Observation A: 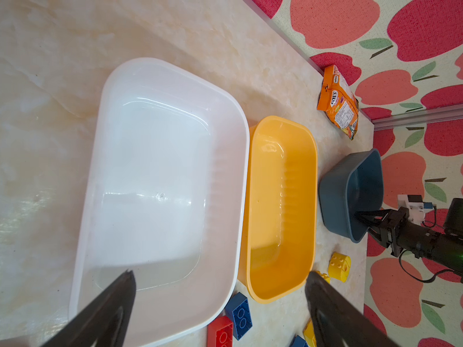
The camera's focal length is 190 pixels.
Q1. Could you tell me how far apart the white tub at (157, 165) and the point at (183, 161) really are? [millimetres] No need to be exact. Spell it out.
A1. Thirty-six millimetres

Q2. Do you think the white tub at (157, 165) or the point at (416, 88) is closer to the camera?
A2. The white tub at (157, 165)

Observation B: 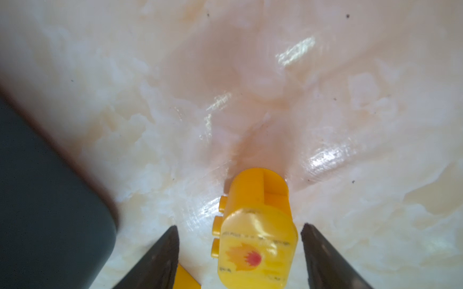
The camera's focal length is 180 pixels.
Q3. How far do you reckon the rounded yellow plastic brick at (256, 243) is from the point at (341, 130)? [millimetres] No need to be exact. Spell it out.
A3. Seventy-one millimetres

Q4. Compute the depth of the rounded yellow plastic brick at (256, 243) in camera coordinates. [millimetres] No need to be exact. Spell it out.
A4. Ninety millimetres

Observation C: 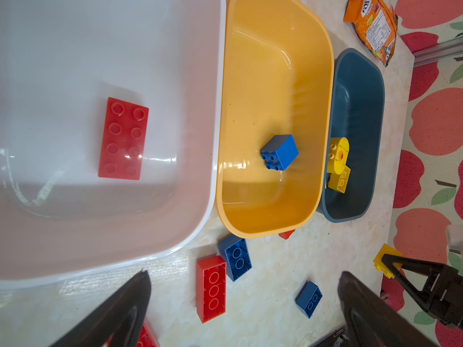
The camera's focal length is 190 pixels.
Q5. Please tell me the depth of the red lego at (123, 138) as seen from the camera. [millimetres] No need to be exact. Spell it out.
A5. One hundred seventy-eight millimetres

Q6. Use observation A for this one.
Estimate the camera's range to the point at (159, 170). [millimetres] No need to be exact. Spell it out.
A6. Two hundred thirty-seven millimetres

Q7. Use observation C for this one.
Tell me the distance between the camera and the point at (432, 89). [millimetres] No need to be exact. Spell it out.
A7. Five hundred sixty millimetres

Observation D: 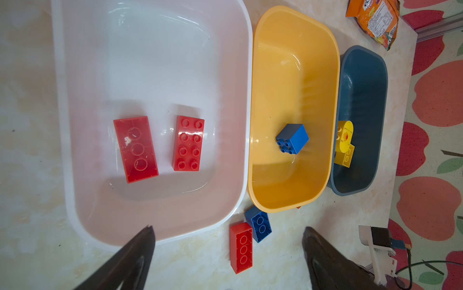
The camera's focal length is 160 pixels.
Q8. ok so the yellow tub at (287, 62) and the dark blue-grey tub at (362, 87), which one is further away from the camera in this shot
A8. The dark blue-grey tub

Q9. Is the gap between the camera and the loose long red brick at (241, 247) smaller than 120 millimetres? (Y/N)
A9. N

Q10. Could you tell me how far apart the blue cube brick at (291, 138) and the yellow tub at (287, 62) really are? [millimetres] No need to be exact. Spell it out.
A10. One hundred twenty-seven millimetres

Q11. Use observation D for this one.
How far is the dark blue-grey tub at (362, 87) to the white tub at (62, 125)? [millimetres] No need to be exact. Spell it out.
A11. Four hundred ninety-two millimetres

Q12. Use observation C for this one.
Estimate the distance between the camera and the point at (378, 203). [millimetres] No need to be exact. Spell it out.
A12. Five hundred nineteen millimetres

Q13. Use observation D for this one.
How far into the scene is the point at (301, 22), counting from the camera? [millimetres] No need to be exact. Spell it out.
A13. Two hundred fourteen millimetres

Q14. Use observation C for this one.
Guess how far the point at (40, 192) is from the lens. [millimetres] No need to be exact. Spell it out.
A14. One hundred sixty-nine millimetres

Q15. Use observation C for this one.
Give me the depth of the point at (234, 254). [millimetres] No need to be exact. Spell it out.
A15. Two hundred sixty millimetres

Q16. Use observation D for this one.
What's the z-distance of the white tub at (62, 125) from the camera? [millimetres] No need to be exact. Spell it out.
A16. One hundred seventeen millimetres

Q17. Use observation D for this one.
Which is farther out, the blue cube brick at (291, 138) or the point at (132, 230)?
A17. The blue cube brick at (291, 138)

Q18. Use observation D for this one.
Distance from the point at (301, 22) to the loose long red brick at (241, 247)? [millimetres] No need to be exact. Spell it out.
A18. Three hundred seventeen millimetres

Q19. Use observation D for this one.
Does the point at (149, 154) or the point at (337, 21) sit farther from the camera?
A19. The point at (337, 21)

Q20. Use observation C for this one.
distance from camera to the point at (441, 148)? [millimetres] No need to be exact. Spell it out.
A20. Five hundred thirty-six millimetres

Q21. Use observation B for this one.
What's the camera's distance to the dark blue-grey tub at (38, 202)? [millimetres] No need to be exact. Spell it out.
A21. One hundred millimetres

